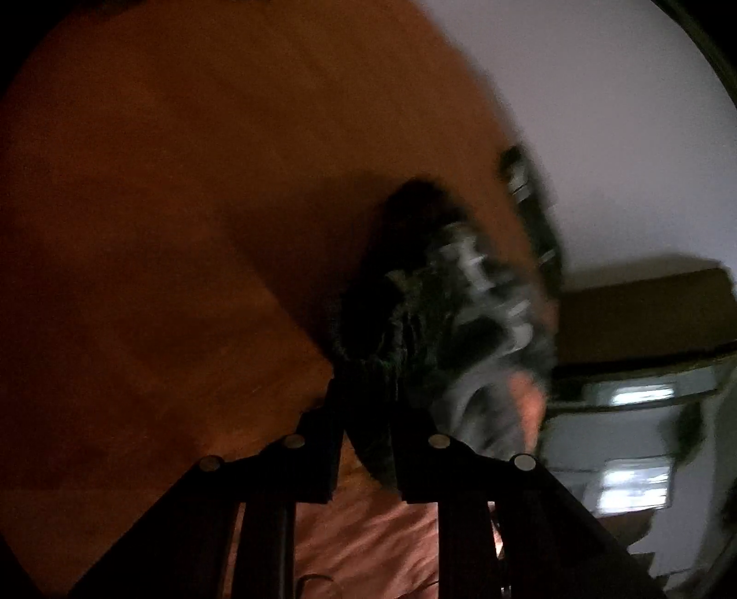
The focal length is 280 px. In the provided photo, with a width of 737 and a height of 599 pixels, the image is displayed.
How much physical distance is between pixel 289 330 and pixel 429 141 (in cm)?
35.0

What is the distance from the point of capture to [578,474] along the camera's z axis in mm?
1954

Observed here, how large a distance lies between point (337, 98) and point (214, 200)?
191mm

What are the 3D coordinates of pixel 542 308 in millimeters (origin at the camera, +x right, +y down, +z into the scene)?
(541, -8, 755)

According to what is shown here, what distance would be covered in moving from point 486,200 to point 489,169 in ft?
0.48

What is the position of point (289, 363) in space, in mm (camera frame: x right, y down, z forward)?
(-55, 37, 193)

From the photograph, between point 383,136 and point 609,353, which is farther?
point 609,353

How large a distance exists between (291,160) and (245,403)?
0.18 meters

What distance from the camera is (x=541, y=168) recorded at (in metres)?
1.08

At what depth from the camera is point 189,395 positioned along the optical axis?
14.2cm

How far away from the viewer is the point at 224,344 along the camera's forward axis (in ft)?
0.53

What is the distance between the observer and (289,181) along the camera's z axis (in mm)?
193

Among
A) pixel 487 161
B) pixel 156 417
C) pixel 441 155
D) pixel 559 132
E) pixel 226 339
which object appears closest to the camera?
pixel 156 417

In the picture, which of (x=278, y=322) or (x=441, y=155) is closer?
(x=278, y=322)

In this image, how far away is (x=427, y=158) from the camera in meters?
0.35

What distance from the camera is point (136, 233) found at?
4.52 inches

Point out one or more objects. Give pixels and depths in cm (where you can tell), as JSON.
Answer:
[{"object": "trousers", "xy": [441, 313]}, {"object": "orange blanket", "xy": [184, 207], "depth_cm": 13.7}]

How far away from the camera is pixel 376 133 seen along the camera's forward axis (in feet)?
0.90
